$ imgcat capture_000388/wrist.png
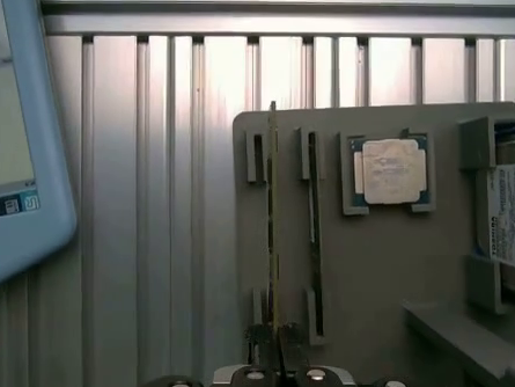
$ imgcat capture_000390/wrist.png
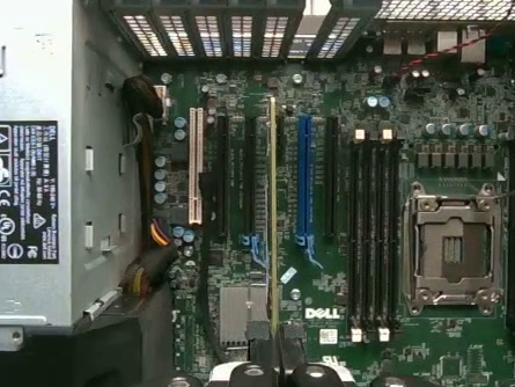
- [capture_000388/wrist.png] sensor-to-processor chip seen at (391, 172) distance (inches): 12.2
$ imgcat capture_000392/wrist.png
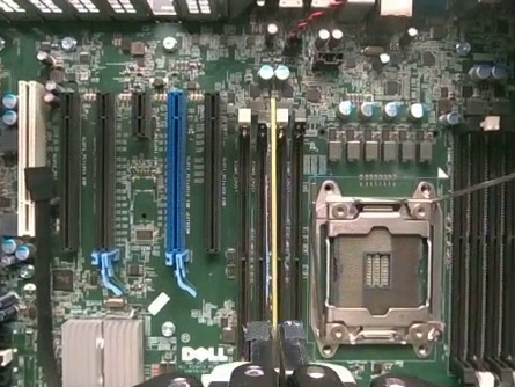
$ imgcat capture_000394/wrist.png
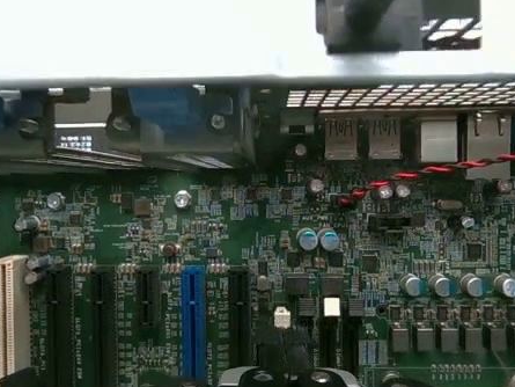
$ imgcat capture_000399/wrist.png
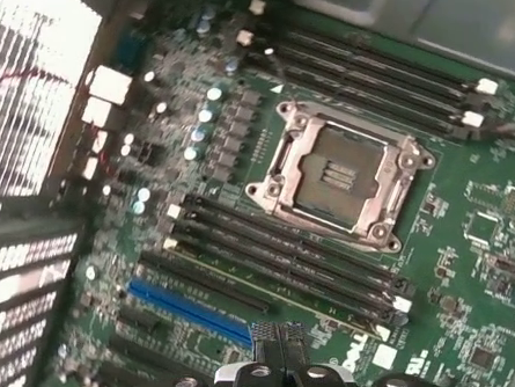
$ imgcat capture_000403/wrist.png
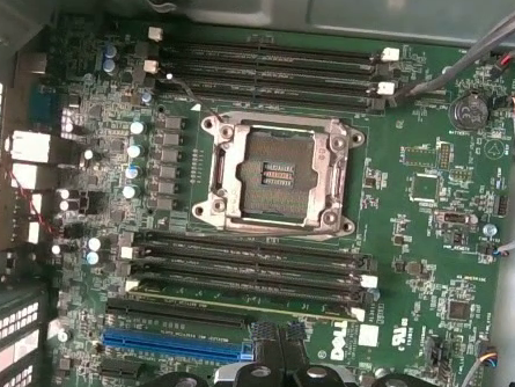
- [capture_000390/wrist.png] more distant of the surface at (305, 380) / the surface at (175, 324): surface at (175, 324)
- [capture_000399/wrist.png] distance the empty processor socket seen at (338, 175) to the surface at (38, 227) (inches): 7.1
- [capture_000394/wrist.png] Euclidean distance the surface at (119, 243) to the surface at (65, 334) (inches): 1.9
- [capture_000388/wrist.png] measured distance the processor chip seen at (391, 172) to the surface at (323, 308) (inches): 4.0
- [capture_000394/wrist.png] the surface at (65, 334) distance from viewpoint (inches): 8.0
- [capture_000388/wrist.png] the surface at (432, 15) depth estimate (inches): 13.1
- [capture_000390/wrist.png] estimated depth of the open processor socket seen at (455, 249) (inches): 13.9
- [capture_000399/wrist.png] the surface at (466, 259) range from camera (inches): 11.0
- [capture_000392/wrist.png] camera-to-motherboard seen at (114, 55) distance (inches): 10.3
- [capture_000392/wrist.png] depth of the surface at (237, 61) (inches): 10.3
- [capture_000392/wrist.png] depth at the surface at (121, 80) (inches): 10.3
